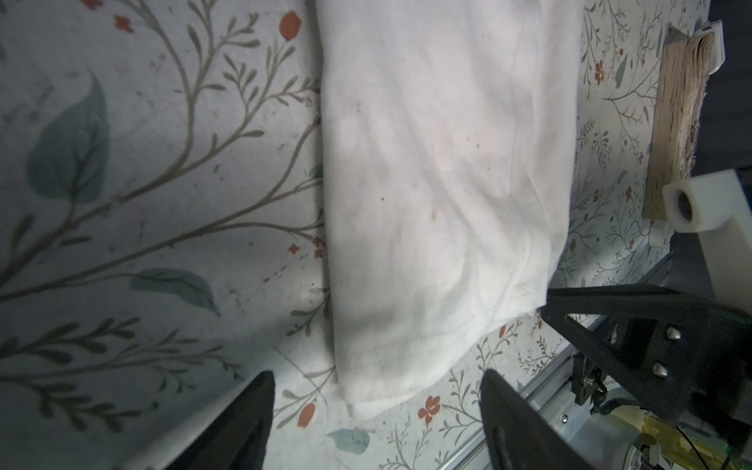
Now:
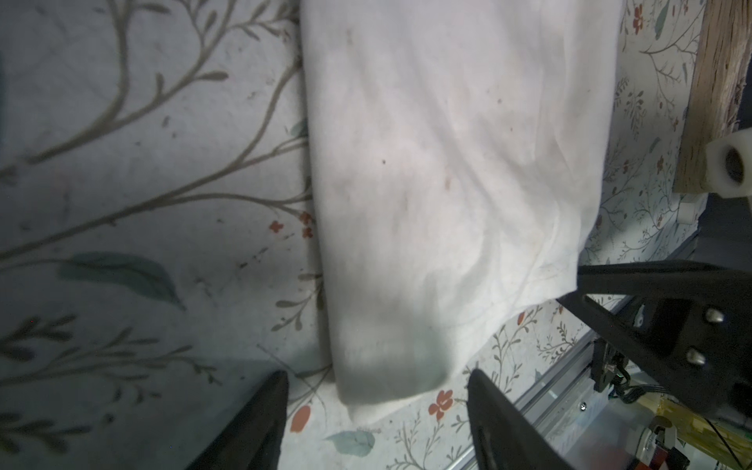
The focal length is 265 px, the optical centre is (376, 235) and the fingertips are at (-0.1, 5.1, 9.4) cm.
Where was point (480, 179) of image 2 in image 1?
[462, 210]
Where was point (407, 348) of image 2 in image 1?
[399, 353]
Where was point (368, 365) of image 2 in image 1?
[366, 367]
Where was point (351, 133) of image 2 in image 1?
[357, 177]
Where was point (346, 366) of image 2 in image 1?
[348, 367]
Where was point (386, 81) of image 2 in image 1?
[386, 139]
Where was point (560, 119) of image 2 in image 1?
[531, 159]
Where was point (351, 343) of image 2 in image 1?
[352, 347]
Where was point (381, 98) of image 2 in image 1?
[381, 151]
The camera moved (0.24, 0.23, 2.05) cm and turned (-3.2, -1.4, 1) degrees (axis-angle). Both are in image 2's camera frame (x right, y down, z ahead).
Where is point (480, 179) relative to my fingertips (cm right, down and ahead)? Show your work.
Same point in image 1: (462, 210)
Lens distortion: small
Corrected for the turn = (462, 210) rotated by (3.2, 1.4, -1) degrees = (469, 193)
Disparity in y = 193 - 179 = 14 px
Pixels from centre = 193 - 235 = -42 px
Depth = (focal length * move down - pixels from centre * move ahead) / disparity = (265 * 0.23 - (-42) * 2.05) / 14 = (60.95 - (-86.1)) / 14 = 147.05 / 14 = 10.5 cm
Right of the camera = (x - centre x) * depth / focal length = (480 - 376) * 10.5 / 265 = 4.1 cm
Down from the camera = (y - centre y) * depth / focal length = (179 - 235) * 10.5 / 265 = -2.2 cm
From the fingertips = (right, down, depth) - fingertips = (4.1, -2.2, 10.5) - (-0.1, 5.1, 9.4) = (4.2, -7.3, 1.1) cm
Between the fingers? no
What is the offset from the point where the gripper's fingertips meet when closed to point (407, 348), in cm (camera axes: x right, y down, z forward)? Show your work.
Same point in image 1: (399, 353)
Lens distortion: small, but non-square pixels can throw off triangulation
Depth ~ 10.0 cm
Right of the camera ~ 1.2 cm
Down from the camera ~ 4.0 cm
From the fingertips = (right, down, depth) - fingertips = (1.2, 4.0, 10.0) - (-0.1, 5.1, 9.4) = (1.3, -1.1, 0.6) cm
Between the fingers? maybe
